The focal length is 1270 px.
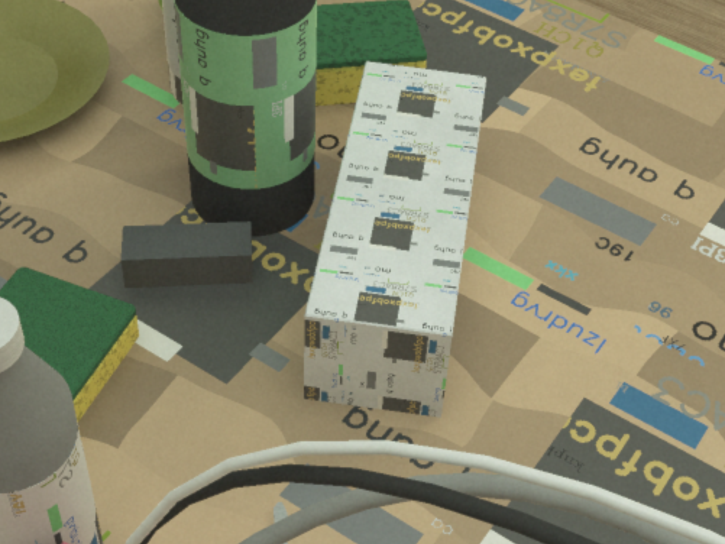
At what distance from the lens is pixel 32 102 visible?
839 mm

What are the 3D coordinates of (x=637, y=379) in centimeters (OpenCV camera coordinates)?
(15.4, 6.0, 70.6)

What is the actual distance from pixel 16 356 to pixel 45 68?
0.415 metres

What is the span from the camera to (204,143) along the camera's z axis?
72.6 cm

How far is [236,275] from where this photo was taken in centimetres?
73.9

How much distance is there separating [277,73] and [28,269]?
0.577 ft

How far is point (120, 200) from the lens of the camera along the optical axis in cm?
78.7

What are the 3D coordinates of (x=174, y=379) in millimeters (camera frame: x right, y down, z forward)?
(-101, 58, 696)

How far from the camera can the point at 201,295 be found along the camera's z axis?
737mm

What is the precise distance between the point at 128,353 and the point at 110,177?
14.2 cm

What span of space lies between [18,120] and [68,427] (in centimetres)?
34.7

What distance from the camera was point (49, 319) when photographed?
0.689 m

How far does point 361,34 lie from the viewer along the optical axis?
847 millimetres

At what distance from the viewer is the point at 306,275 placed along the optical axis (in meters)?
0.750
